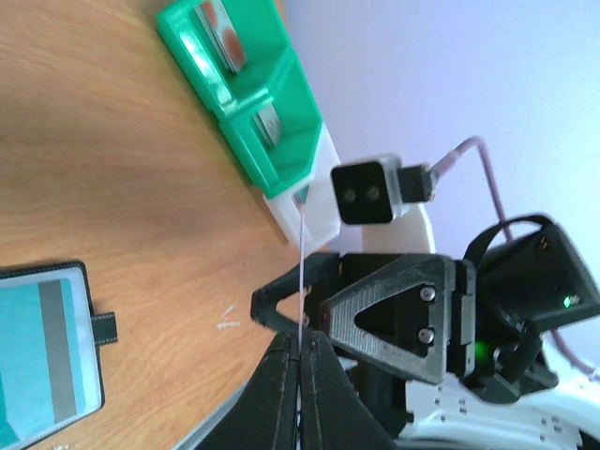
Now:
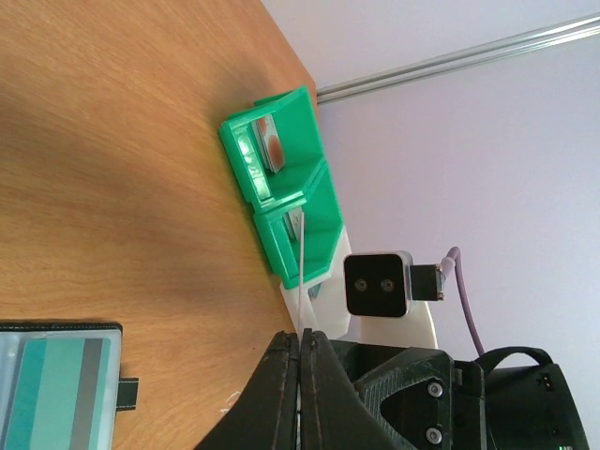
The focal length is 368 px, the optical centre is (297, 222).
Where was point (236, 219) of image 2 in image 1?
[200, 131]
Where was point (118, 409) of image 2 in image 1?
[98, 344]
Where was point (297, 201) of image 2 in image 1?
[263, 100]
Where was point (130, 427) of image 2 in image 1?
[120, 357]
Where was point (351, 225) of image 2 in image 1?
[331, 119]
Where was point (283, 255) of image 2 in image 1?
[259, 164]
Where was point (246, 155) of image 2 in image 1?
[193, 52]
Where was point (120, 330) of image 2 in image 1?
[81, 267]
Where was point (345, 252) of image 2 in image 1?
[329, 155]
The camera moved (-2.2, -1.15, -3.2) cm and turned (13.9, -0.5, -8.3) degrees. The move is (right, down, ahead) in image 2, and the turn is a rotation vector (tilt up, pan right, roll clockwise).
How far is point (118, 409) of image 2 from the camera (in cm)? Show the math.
Same point in image 1: (98, 344)
Lens distortion: small
With the camera's turn undone = (98, 344) rotated by (-13.9, 0.5, 8.3) degrees = (57, 418)
Shift in x = 57 − 118 = -61 px
Pixels from centre = 57 − 297 = -240 px
Depth = (focal length × move right − pixels from centre × move ahead) / shift = (368 × (-2.2) − (-240) × (-3.2)) / (-61) = (-809.6 − 768) / (-61) = -1577.6 / (-61) = 25.9 cm
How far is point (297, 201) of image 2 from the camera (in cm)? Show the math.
Same point in image 1: (263, 100)
Lens distortion: small
With the camera's turn undone = (263, 100) rotated by (-13.9, 0.5, 8.3) degrees = (279, 190)
Shift in x = 279 − 297 = -18 px
Pixels from centre = 279 − 297 = -18 px
Depth = (focal length × move right − pixels from centre × move ahead) / shift = (368 × (-2.2) − (-18) × (-3.2)) / (-18) = (-809.6 − 57.6) / (-18) = -867.2 / (-18) = 48.2 cm
